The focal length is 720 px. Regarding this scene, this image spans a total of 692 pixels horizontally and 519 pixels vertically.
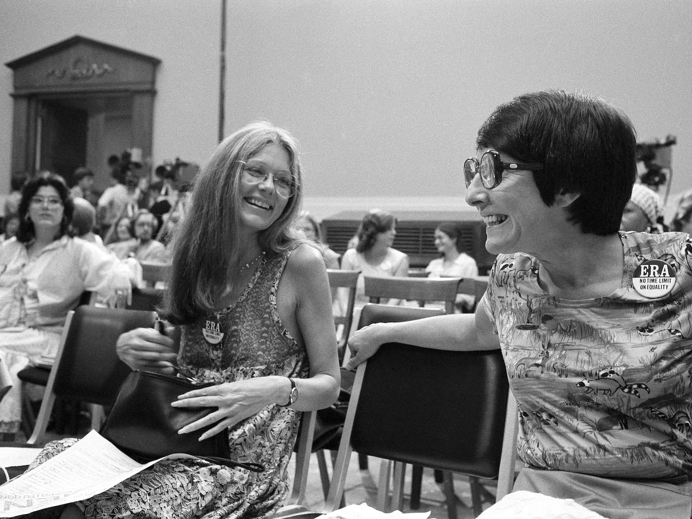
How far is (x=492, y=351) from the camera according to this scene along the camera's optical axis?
154 centimetres

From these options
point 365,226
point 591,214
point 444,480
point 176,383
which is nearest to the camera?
point 591,214

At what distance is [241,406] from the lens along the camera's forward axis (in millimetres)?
1400

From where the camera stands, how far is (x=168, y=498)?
50.3 inches

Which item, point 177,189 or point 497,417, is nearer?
point 497,417

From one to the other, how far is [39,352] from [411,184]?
22.9 ft

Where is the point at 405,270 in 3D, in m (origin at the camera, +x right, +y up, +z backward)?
(0.46, -0.08, -5.51)

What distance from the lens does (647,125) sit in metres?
8.62

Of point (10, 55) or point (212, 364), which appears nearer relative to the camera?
point (212, 364)

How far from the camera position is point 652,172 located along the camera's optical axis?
6.79m

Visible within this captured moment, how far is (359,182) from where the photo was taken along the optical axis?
393 inches

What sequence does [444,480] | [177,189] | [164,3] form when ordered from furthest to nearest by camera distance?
[164,3] > [177,189] > [444,480]

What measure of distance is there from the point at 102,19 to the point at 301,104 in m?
3.52

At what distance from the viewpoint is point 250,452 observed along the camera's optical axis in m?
1.48

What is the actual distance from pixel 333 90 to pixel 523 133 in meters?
9.28

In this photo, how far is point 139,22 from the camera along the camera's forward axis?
10.9 meters

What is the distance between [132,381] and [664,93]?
8.57 metres

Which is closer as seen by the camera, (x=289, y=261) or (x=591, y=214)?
(x=591, y=214)

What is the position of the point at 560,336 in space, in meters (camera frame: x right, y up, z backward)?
(0.33, -0.12, -1.10)

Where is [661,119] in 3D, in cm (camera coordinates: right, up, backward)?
(375, 166, -854)

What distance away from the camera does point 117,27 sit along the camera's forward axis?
10992mm

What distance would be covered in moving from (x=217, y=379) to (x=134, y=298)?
1.96m

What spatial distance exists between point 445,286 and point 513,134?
240 cm
